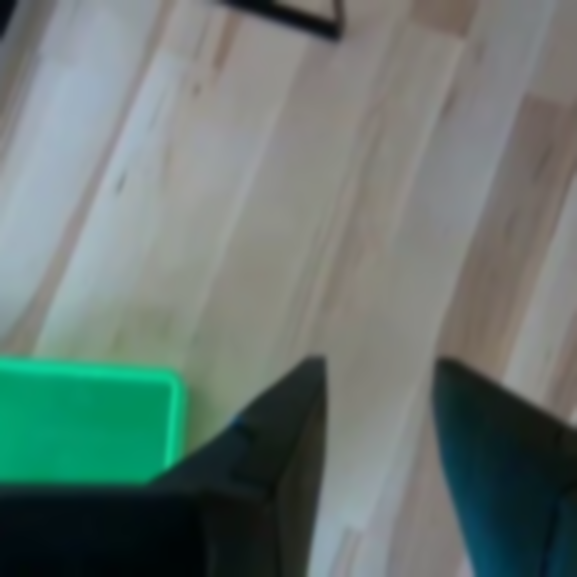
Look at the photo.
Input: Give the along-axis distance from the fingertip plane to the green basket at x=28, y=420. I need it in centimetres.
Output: ~16.6 centimeters.
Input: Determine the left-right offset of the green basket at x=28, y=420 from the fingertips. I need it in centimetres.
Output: Left 19.8 centimeters.
